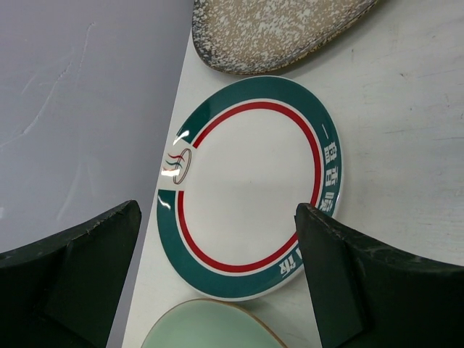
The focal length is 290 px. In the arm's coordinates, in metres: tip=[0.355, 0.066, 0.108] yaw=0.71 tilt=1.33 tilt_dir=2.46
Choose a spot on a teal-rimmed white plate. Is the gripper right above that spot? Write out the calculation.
Teal-rimmed white plate: pixel (257, 152)
Going straight down, the gripper lands at: (292, 234)
Gap right in the image: about -0.029 m
Gap up in the image: about 0.079 m
Image right, in the arm's axes = (cos(yaw), sin(yaw)) = (cos(0.71), sin(0.71)) = (0.758, 0.652)
Image up, in the arm's axes = (-sin(yaw), cos(yaw)) = (-0.652, 0.758)
Move = gap right * image right + gap up * image up = -0.029 * (0.758, 0.652) + 0.079 * (-0.652, 0.758) = (-0.073, 0.041) m
New position = tip + move = (0.355, 0.066) + (-0.073, 0.041) = (0.282, 0.107) m
Length of the move = sqrt((-0.073)^2 + 0.041^2) = 0.084 m
Lined up (within 0.02 m)? 0.084 >= 0.02, so no
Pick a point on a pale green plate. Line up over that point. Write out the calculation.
Pale green plate: pixel (197, 322)
Going straight down, the gripper lands at: (292, 234)
Gap right in the image: about -0.089 m
Gap up in the image: about -0.066 m
Image right, in the arm's axes = (cos(yaw), sin(yaw)) = (cos(0.71), sin(0.71)) = (0.758, 0.652)
Image up, in the arm's axes = (-sin(yaw), cos(yaw)) = (-0.652, 0.758)
Move = gap right * image right + gap up * image up = -0.089 * (0.758, 0.652) + (-0.066) * (-0.652, 0.758) = (-0.024, -0.108) m
New position = tip + move = (0.355, 0.066) + (-0.024, -0.108) = (0.331, -0.042) m
Length of the move = sqrt((-0.024)^2 + (-0.108)^2) = 0.111 m
Lined up already (within 0.02 m)? 0.111 >= 0.02, so no
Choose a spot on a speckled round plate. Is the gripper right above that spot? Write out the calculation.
Speckled round plate: pixel (242, 36)
Going straight down, the gripper lands at: (292, 234)
Gap right in the image: about -0.038 m
Gap up in the image: about 0.225 m
Image right, in the arm's axes = (cos(yaw), sin(yaw)) = (cos(0.71), sin(0.71)) = (0.758, 0.652)
Image up, in the arm's axes = (-sin(yaw), cos(yaw)) = (-0.652, 0.758)
Move = gap right * image right + gap up * image up = -0.038 * (0.758, 0.652) + 0.225 * (-0.652, 0.758) = (-0.176, 0.146) m
New position = tip + move = (0.355, 0.066) + (-0.176, 0.146) = (0.179, 0.212) m
Length of the move = sqrt((-0.176)^2 + 0.146^2) = 0.229 m
Lined up (within 0.02 m)? 0.229 >= 0.02, so no
